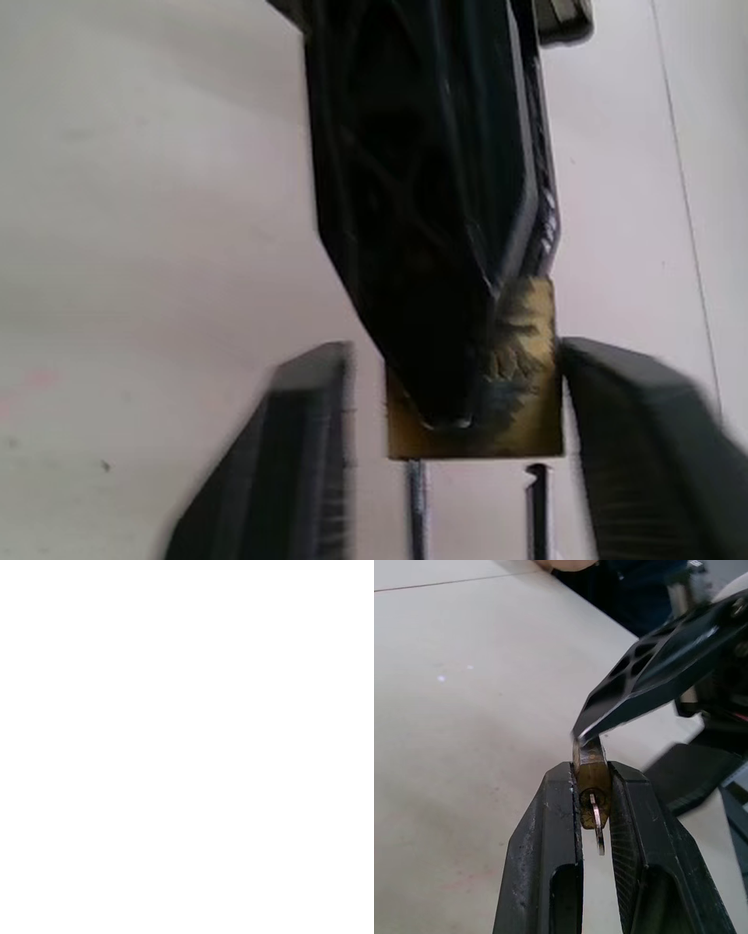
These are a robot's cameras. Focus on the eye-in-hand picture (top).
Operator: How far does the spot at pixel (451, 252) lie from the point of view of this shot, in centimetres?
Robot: 8.4
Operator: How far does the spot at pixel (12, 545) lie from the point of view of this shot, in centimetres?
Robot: 13.3
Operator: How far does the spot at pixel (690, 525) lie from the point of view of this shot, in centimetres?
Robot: 6.1
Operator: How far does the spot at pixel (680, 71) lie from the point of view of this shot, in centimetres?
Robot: 35.4
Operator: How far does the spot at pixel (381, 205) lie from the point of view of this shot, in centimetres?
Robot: 8.6
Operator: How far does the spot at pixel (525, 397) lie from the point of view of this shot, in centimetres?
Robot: 9.0
